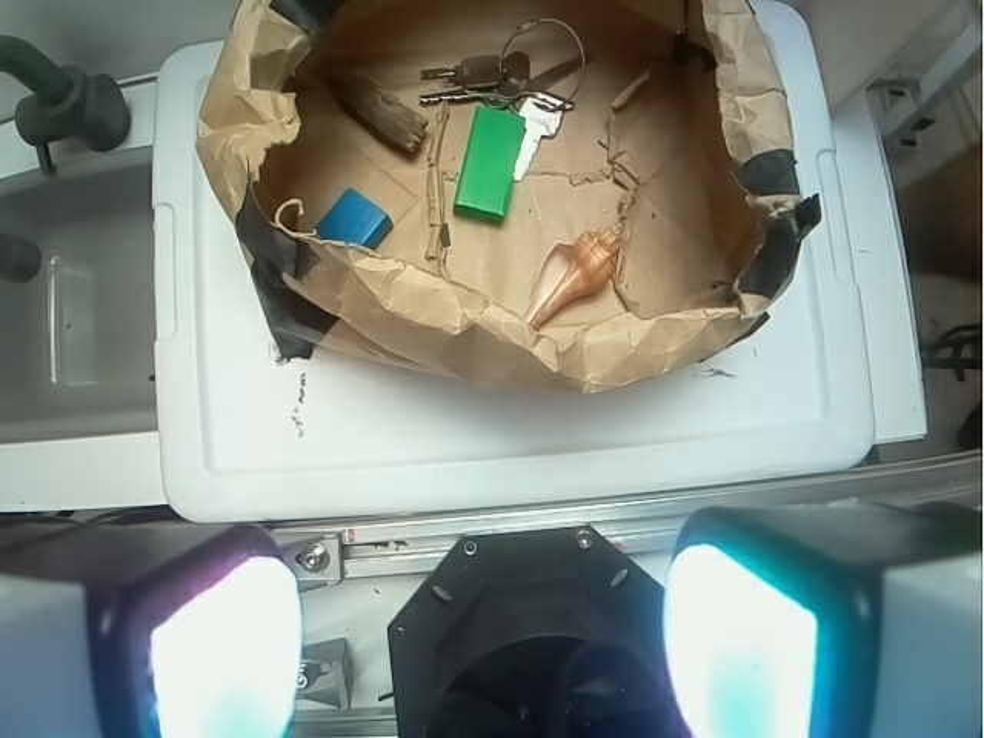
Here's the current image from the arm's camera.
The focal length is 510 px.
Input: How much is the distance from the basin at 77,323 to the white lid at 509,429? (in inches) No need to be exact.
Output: Around 11 in, point to point.
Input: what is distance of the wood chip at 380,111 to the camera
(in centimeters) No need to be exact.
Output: The depth is 29 cm.
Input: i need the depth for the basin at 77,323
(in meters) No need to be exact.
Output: Roughly 0.30 m.
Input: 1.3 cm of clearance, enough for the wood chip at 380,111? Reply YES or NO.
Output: NO
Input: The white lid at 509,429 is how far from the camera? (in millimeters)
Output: Its depth is about 287 mm.
